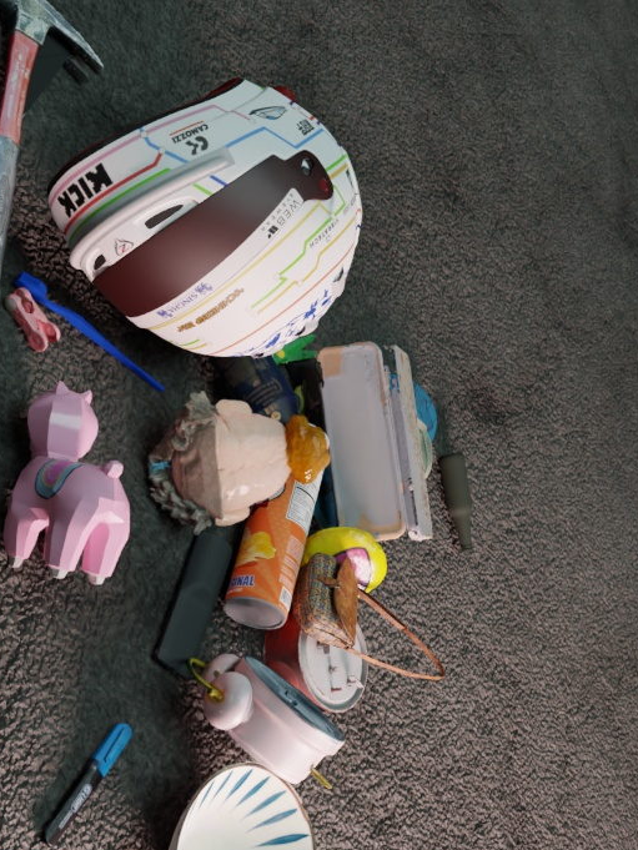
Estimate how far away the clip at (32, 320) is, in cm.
100.4
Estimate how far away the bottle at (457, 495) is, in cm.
143.8
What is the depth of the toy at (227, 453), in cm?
108.3
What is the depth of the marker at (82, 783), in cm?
93.8
